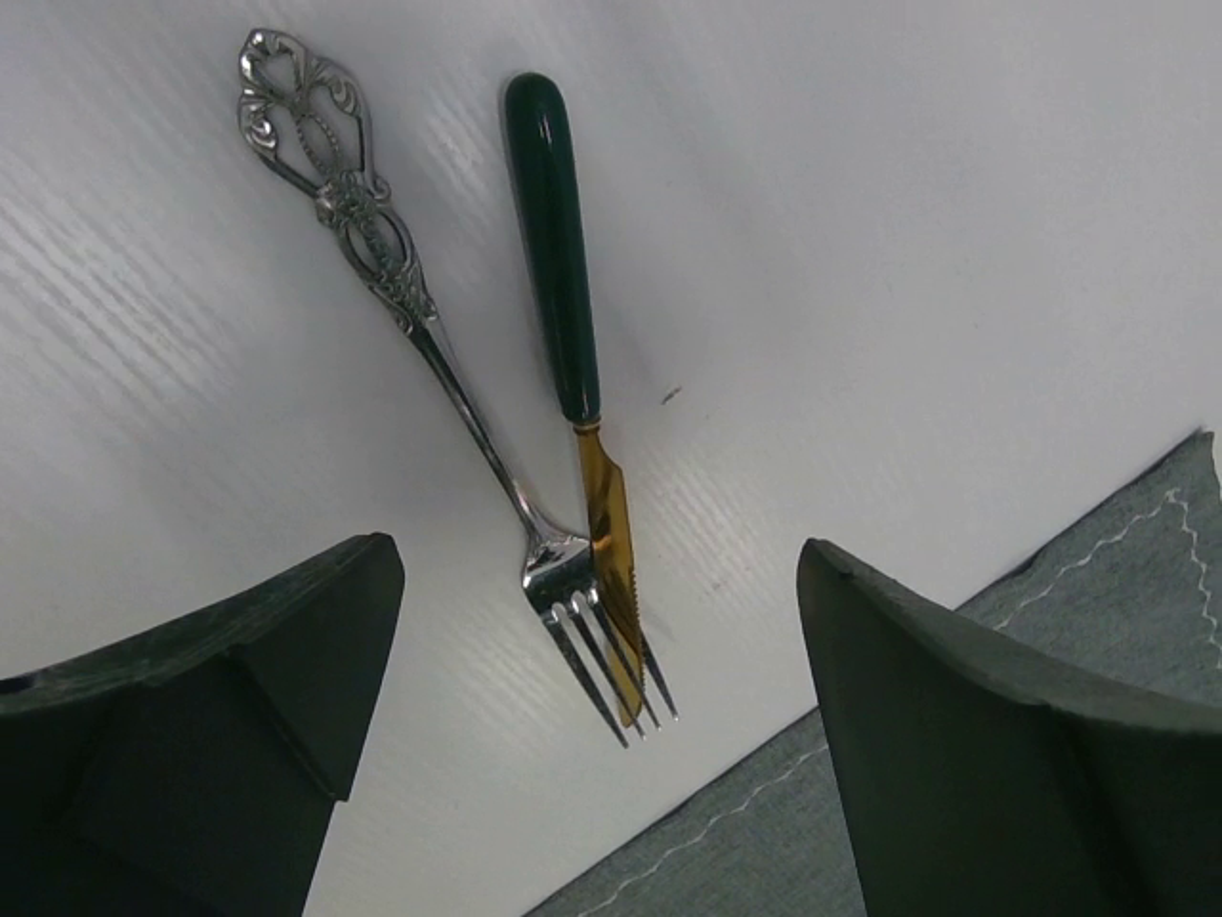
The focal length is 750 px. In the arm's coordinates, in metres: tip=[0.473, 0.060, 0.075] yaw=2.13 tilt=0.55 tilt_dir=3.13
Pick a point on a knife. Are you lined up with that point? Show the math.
Knife: pixel (537, 119)
Going straight down, the gripper lands at: (533, 434)
Gap right in the picture ≈ 0.002 m
Gap up in the picture ≈ 0.078 m
Picture right, in the arm's axes = (cos(yaw), sin(yaw)) = (cos(2.13), sin(2.13)) = (-0.531, 0.848)
Picture up, in the arm's axes = (-sin(yaw), cos(yaw)) = (-0.848, -0.531)
Move = gap right × picture right + gap up × picture up = 0.002 × (-0.531, 0.848) + 0.078 × (-0.848, -0.531) = (-0.067, -0.040) m
New position = tip + move = (0.473, 0.060) + (-0.067, -0.040) = (0.406, 0.020) m
Distance to move = √((-0.067)² + (-0.040)²) = 0.078 m
Lined up (within 0.02 m)? 0.078 ≥ 0.02, so no
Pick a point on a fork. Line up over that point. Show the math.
Fork: pixel (319, 94)
Going straight down, the gripper lands at: (533, 434)
Gap right in the picture ≈ -0.042 m
Gap up in the picture ≈ 0.083 m
Picture right, in the arm's axes = (cos(yaw), sin(yaw)) = (cos(2.13), sin(2.13)) = (-0.531, 0.848)
Picture up, in the arm's axes = (-sin(yaw), cos(yaw)) = (-0.848, -0.531)
Move = gap right × picture right + gap up × picture up = -0.042 × (-0.531, 0.848) + 0.083 × (-0.848, -0.531) = (-0.048, -0.080) m
New position = tip + move = (0.473, 0.060) + (-0.048, -0.080) = (0.425, -0.020) m
Distance to move = √((-0.048)² + (-0.080)²) = 0.093 m
Lined up before moving (within 0.02 m)? 0.093 ≥ 0.02, so no
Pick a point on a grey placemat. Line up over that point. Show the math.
Grey placemat: pixel (1114, 600)
Going straight down, the gripper lands at: (533, 434)
Gap right in the picture ≈ 0.248 m
Gap up in the picture ≈ -0.107 m
Picture right, in the arm's axes = (cos(yaw), sin(yaw)) = (cos(2.13), sin(2.13)) = (-0.531, 0.848)
Picture up, in the arm's axes = (-sin(yaw), cos(yaw)) = (-0.848, -0.531)
Move = gap right × picture right + gap up × picture up = 0.248 × (-0.531, 0.848) + (-0.107) × (-0.848, -0.531) = (-0.041, 0.267) m
New position = tip + move = (0.473, 0.060) + (-0.041, 0.267) = (0.432, 0.327) m
Distance to move = √((-0.041)² + 0.267²) = 0.270 m
Lined up before moving (within 0.02 m)? 0.270 ≥ 0.02, so no
